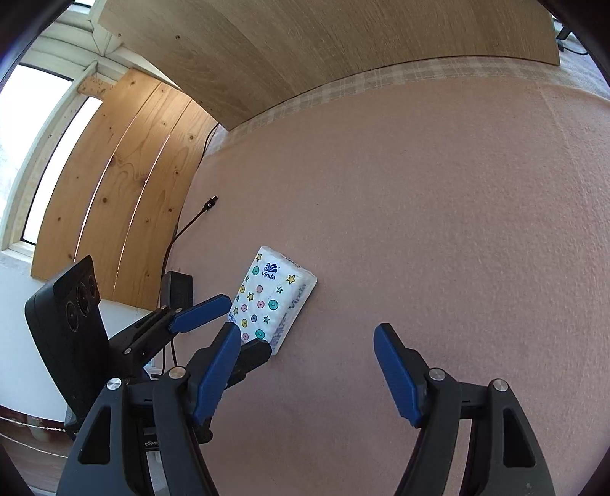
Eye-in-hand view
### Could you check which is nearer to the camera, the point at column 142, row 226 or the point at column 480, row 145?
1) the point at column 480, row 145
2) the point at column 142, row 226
1) the point at column 480, row 145

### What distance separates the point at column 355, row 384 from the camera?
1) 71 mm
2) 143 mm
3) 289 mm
2) 143 mm

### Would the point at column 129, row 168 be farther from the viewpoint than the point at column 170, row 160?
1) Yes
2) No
2) No

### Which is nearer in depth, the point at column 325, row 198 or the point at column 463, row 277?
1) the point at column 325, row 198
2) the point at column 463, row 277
2) the point at column 463, row 277

